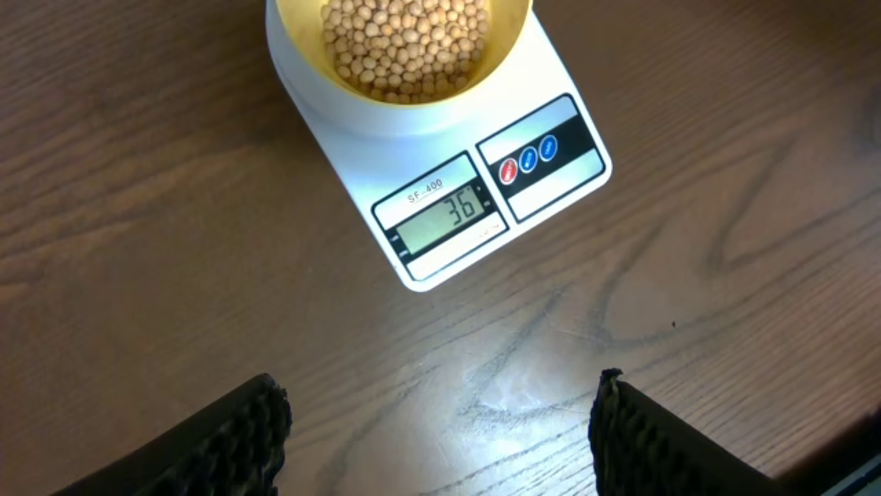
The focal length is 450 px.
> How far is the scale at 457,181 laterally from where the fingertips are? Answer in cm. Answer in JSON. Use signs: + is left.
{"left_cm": -0.9}
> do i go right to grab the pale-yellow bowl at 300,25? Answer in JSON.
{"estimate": false}
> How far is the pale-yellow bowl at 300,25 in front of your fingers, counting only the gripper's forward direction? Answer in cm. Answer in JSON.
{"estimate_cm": 16.4}
